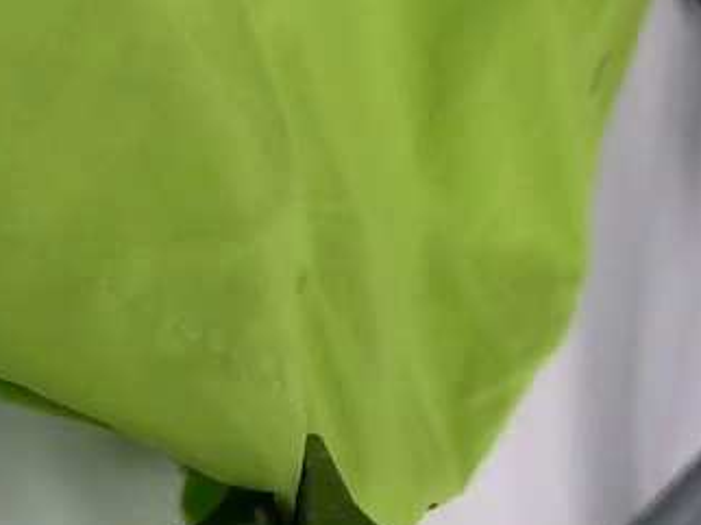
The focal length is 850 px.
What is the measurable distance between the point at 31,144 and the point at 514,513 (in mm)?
270

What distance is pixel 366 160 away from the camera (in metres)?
0.235

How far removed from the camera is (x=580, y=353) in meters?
0.397

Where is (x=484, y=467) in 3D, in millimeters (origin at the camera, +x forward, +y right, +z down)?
(328, 52, 80)

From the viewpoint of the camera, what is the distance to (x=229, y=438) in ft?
0.441

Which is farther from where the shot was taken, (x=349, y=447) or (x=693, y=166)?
(x=693, y=166)

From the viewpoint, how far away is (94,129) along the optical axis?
0.157 metres

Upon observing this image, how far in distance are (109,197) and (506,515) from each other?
0.247 m

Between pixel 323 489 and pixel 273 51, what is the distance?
0.405ft

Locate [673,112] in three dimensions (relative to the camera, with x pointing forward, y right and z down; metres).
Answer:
(0.483, 0.175, -0.080)

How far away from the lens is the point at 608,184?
41.4 cm

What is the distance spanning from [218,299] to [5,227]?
44mm

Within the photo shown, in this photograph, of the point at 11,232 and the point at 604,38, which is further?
the point at 604,38

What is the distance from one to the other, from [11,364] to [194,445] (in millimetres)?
38

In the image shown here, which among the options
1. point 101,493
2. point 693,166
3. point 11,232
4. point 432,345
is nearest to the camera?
point 11,232

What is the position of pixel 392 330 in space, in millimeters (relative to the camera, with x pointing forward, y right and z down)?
(239, 12, 19)

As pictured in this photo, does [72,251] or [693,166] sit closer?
[72,251]

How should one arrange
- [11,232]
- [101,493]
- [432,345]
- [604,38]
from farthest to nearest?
[604,38] > [432,345] > [101,493] > [11,232]

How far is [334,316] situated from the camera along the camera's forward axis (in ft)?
0.701

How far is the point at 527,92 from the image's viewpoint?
279mm

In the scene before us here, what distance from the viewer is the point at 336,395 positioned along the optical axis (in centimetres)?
21.2

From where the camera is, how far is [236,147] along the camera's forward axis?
0.588ft

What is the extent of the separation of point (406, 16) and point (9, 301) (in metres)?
0.153
